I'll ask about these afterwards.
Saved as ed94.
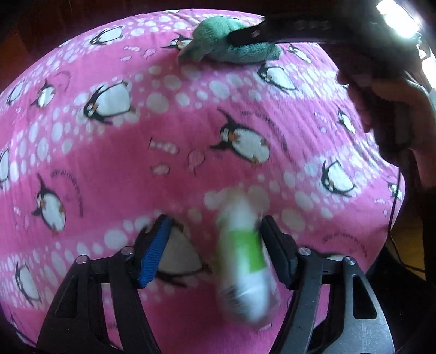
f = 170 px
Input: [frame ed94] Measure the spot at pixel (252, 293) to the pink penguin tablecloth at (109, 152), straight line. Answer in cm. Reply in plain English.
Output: About 14.4 centimeters.
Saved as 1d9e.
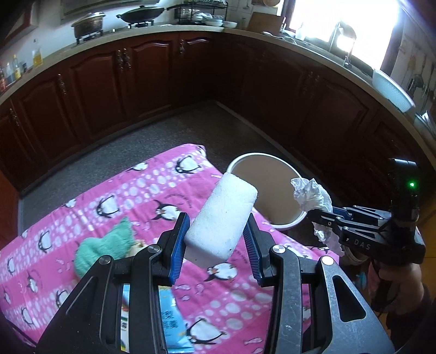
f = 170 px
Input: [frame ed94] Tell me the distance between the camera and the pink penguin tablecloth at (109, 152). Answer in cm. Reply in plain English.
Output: It's 11.7 centimeters away.
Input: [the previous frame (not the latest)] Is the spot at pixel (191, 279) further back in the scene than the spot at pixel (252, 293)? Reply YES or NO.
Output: YES
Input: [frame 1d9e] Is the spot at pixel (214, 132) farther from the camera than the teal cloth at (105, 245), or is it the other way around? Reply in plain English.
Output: The more distant is the spot at pixel (214, 132).
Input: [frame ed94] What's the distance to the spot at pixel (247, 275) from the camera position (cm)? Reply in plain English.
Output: Roughly 8.4 centimeters from the viewpoint.
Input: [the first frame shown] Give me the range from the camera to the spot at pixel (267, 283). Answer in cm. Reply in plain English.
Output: It's about 8.5 centimeters away.
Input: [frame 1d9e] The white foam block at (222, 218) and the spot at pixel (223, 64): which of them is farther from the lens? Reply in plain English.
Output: I'd go with the spot at pixel (223, 64).
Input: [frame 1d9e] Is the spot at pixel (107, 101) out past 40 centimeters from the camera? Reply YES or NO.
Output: YES
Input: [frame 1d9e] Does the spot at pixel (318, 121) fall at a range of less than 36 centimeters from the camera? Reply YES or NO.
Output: NO
